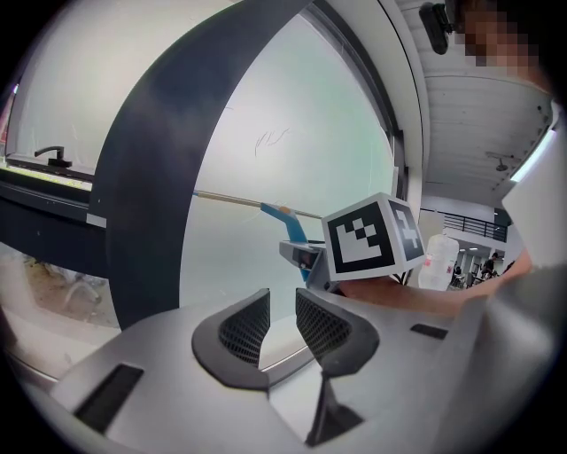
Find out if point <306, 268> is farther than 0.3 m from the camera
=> no
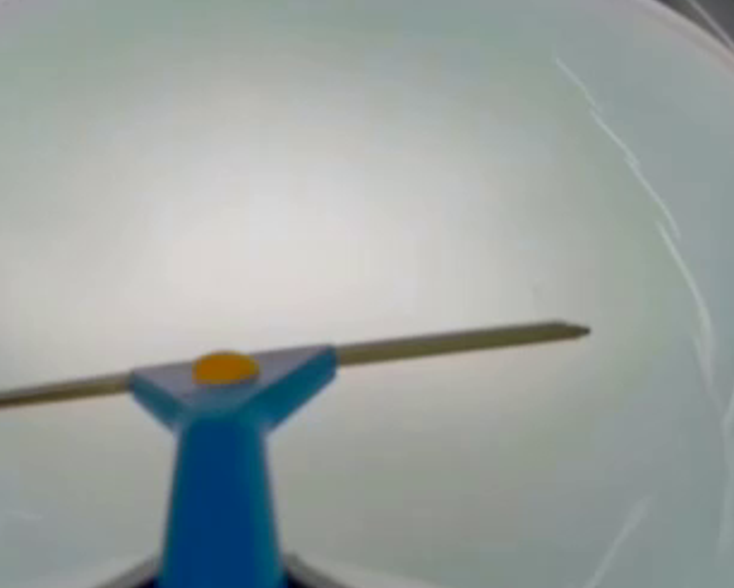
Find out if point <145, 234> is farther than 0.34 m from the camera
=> no
